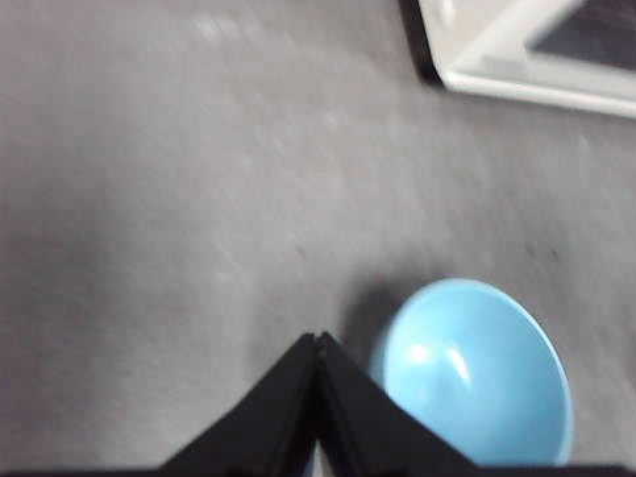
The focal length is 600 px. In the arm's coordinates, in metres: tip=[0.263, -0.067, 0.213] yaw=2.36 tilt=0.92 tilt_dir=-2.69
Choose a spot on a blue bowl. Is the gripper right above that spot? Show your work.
Blue bowl: pixel (465, 359)
Going straight down, the gripper lands at: (148, 475)
Offset right in the image ~ 0.182 m
Offset up in the image ~ 0.074 m
Image right, in the arm's axes = (cos(yaw), sin(yaw)) = (cos(2.36), sin(2.36)) = (-0.710, 0.704)
Image up, in the arm's axes = (-sin(yaw), cos(yaw)) = (-0.704, -0.710)
Move = offset right * image right + offset up * image up = 0.182 * (-0.710, 0.704) + 0.074 * (-0.704, -0.710) = (-0.181, 0.076) m
Target = tip + move = (0.263, -0.067) + (-0.181, 0.076) = (0.082, 0.009) m
Distance to move = sqrt((-0.181)**2 + 0.076**2) = 0.196 m
Lined up (within 0.02 m)? 0.196 >= 0.02, so no
